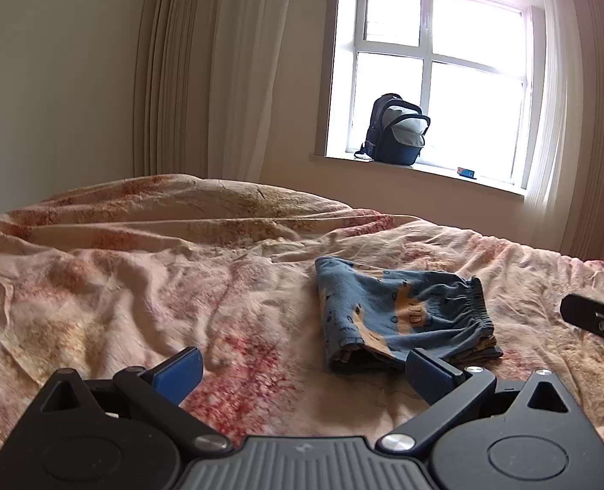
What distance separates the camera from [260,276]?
43.9 cm

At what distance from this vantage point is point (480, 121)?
208.4 centimetres

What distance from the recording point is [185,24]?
1.642m

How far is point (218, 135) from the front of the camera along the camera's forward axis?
1.882 m

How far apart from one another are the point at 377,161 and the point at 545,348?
5.412 feet

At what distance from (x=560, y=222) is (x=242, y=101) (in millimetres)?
1950

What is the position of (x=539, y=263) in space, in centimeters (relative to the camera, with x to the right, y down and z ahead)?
(50.0, 2.7, 53.8)

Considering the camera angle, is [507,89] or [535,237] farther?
[507,89]

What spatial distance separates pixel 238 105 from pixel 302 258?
1.549 metres

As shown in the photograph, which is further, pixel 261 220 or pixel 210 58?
pixel 210 58

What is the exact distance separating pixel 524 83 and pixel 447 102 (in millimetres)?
721

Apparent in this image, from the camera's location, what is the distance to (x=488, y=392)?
0.076 metres

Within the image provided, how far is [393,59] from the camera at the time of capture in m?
2.162

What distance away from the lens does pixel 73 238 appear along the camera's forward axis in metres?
0.503

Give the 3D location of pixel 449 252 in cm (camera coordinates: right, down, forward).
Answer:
(27.1, 1.1, 54.7)

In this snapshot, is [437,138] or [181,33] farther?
[437,138]

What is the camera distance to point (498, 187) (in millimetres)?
1556
